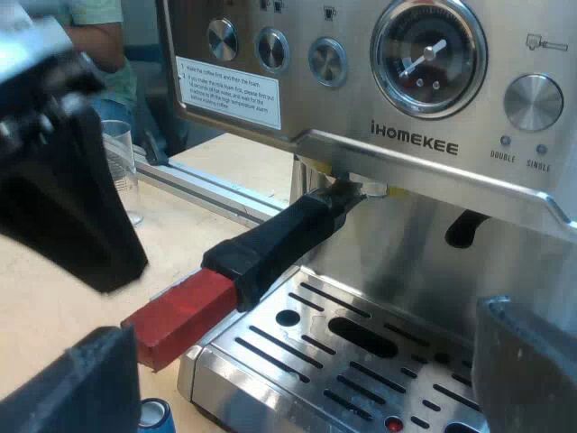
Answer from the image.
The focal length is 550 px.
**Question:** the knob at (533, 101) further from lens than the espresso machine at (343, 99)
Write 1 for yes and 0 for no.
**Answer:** 0

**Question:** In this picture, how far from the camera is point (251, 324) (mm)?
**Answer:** 412 millimeters

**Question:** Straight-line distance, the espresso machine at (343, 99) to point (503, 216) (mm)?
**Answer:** 82 millimeters

